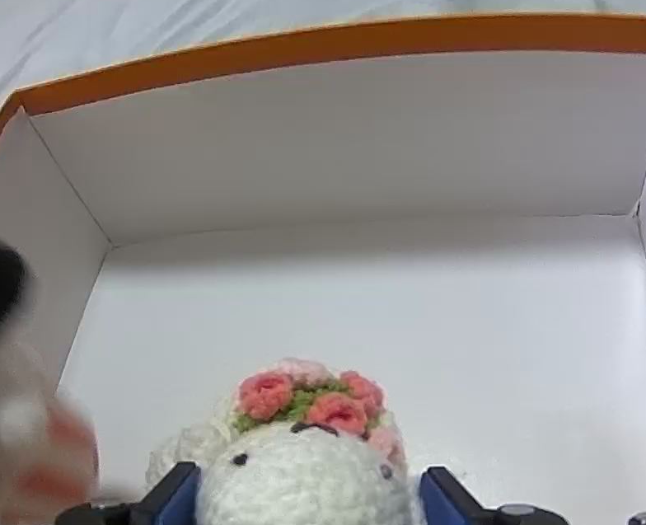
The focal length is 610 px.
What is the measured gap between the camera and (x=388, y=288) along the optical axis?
0.899ft

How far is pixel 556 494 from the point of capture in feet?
0.654

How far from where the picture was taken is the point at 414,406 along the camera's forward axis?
0.235 m

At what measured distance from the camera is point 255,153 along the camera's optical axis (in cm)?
26.3

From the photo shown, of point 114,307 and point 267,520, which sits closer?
point 267,520

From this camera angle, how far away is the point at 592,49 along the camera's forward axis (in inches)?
8.04

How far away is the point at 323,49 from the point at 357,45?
0.041 ft

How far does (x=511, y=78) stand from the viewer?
0.218 meters

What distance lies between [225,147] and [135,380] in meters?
0.112

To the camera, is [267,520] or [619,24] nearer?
[267,520]

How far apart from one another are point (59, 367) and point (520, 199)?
23.2 centimetres

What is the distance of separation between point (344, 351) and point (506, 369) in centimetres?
6.8

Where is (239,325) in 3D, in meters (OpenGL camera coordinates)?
(-0.038, -0.028, -0.279)

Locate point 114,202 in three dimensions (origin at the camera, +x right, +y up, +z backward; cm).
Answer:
(-10.6, 3.2, -30.2)

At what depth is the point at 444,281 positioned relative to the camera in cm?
26.9

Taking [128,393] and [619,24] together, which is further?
[128,393]

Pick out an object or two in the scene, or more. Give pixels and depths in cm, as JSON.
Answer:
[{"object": "white crocheted sheep", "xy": [306, 519], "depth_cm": 10.7}, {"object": "open box", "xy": [322, 40], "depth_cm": 21.6}]

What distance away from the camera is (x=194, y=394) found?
25.9 cm
